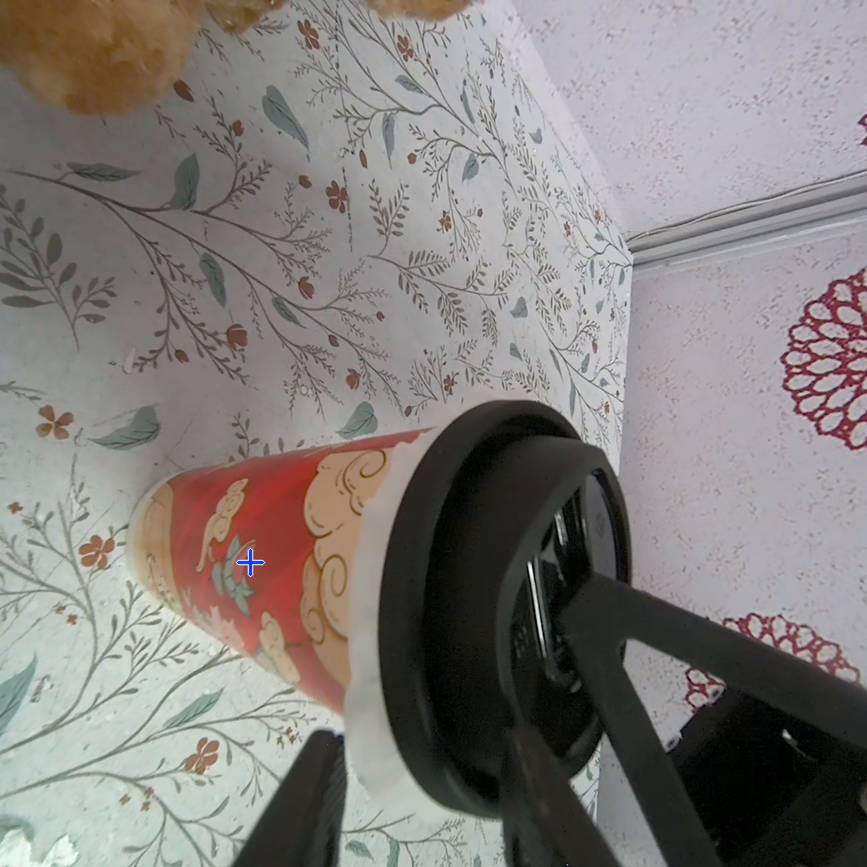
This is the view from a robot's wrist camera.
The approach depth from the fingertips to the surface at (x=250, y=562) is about 57 millimetres.
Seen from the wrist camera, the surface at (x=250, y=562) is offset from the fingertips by 52 millimetres to the left.
